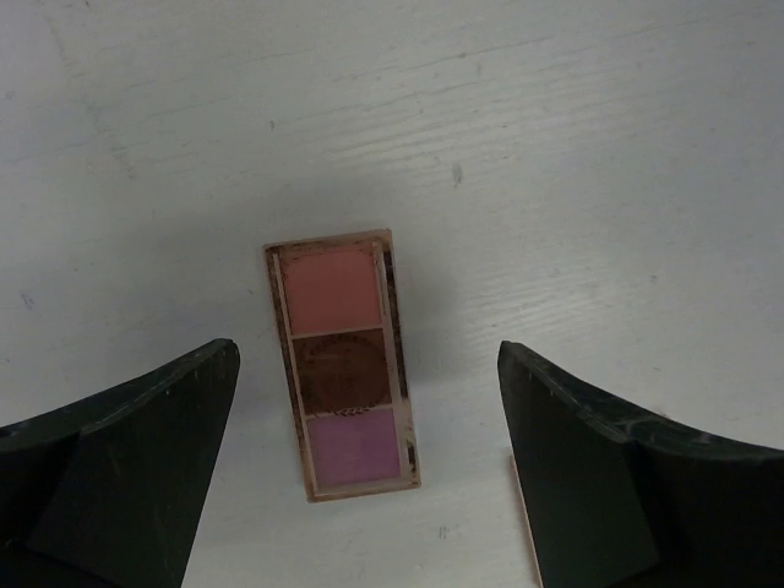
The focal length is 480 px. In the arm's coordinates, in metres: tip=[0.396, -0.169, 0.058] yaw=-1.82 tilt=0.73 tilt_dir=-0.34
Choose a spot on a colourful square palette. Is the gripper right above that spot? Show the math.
Colourful square palette: at (331, 282)
Where the gripper would land: (362, 326)
Offset right in the image ≈ -0.011 m
Offset up in the image ≈ 0.017 m
Image right, in the arm's axes = (cos(yaw), sin(yaw)) = (cos(-1.82), sin(-1.82)) = (-0.247, -0.969)
Image up, in the arm's axes = (-sin(yaw), cos(yaw)) = (0.969, -0.247)
Move = offset right · image right + offset up · image up = -0.011 · (-0.247, -0.969) + 0.017 · (0.969, -0.247) = (0.019, 0.006) m
Target = tip + move = (0.396, -0.169) + (0.019, 0.006) = (0.415, -0.163) m
Distance to move = √(0.019² + 0.006²) = 0.01992 m
Lined up (within 0.02 m)? 0.01992 < 0.02, so yes
